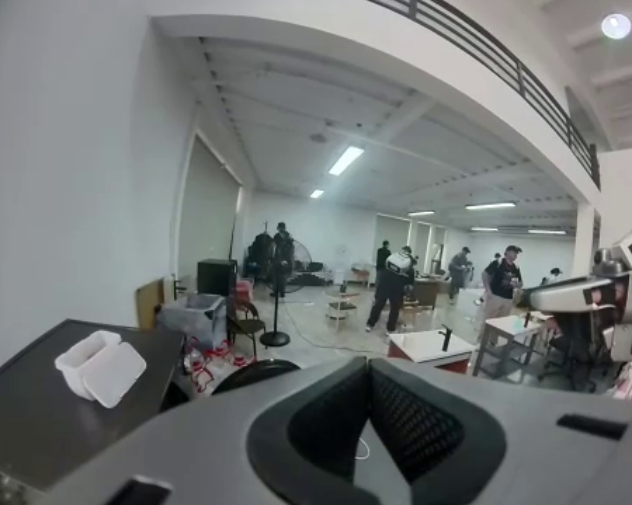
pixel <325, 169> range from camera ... 4.44 meters
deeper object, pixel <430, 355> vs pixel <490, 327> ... pixel <490, 327>
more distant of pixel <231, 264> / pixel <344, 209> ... pixel <344, 209>
